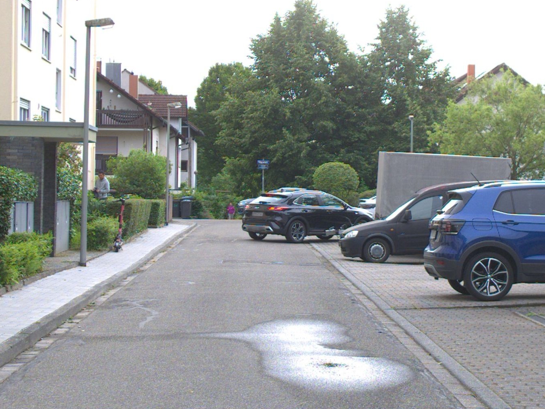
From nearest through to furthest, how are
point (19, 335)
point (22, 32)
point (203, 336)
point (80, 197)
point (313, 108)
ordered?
point (19, 335) → point (203, 336) → point (80, 197) → point (22, 32) → point (313, 108)

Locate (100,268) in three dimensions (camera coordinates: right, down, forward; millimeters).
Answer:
(-3057, 1132, 24564)

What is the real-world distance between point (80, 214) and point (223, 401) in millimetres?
20924

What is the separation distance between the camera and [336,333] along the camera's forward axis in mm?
14905

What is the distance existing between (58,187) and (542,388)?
1801 cm

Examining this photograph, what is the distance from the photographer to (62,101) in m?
42.5

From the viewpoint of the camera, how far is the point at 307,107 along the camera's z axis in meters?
69.8

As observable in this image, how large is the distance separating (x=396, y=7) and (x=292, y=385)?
208 feet

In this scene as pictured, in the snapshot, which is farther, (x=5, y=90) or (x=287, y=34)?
(x=287, y=34)

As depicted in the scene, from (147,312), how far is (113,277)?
5.36 metres

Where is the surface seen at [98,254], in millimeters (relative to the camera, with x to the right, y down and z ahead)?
(-3206, 907, 25519)

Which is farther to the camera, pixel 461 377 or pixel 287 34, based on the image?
pixel 287 34

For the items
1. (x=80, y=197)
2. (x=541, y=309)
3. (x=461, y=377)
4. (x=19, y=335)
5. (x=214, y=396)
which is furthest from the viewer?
(x=80, y=197)

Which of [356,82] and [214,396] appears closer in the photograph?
[214,396]

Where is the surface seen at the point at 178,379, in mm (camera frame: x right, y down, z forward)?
(-745, 1372, 10953)

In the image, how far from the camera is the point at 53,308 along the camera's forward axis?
16.4 metres

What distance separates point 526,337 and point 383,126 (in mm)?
56197

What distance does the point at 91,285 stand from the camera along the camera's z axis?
20.2 m

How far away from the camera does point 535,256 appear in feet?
60.0

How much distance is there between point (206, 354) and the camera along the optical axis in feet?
41.8

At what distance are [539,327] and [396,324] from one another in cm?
161

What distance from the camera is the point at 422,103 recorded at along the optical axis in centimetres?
6860

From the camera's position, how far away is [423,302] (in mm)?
18406
